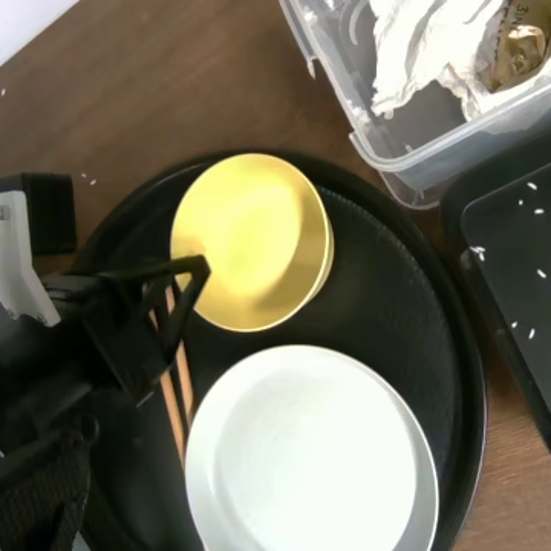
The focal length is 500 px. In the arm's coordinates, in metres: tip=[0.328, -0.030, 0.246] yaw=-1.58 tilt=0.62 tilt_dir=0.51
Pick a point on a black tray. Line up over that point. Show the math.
Black tray: pixel (384, 316)
Where the gripper would land: (449, 362)
Error right in the picture: about -0.044 m
Error up in the picture: about 0.031 m
Picture right, in the arm's axes = (cos(yaw), sin(yaw)) = (cos(-1.58), sin(-1.58)) = (-0.009, -1.000)
Picture up, in the arm's axes = (-sin(yaw), cos(yaw)) = (1.000, -0.009)
Move = error right * picture right + error up * picture up = -0.044 * (-0.009, -1.000) + 0.031 * (1.000, -0.009) = (0.031, 0.044) m
New position = tip + move = (0.328, -0.030) + (0.031, 0.044) = (0.359, 0.014) m
Distance to move = sqrt(0.031^2 + 0.044^2) = 0.054 m
Lined up to begin with (within 0.02 m)? 0.054 >= 0.02, so no
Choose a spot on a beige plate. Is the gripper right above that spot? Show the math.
Beige plate: pixel (250, 222)
Where the gripper would land: (449, 362)
Error right in the picture: about -0.147 m
Error up in the picture: about 0.103 m
Picture right, in the arm's axes = (cos(yaw), sin(yaw)) = (cos(-1.58), sin(-1.58)) = (-0.009, -1.000)
Picture up, in the arm's axes = (-sin(yaw), cos(yaw)) = (1.000, -0.009)
Move = error right * picture right + error up * picture up = -0.147 * (-0.009, -1.000) + 0.103 * (1.000, -0.009) = (0.104, 0.146) m
New position = tip + move = (0.328, -0.030) + (0.104, 0.146) = (0.432, 0.116) m
Distance to move = sqrt(0.104^2 + 0.146^2) = 0.179 m
Lined up (within 0.02 m)? 0.179 >= 0.02, so no
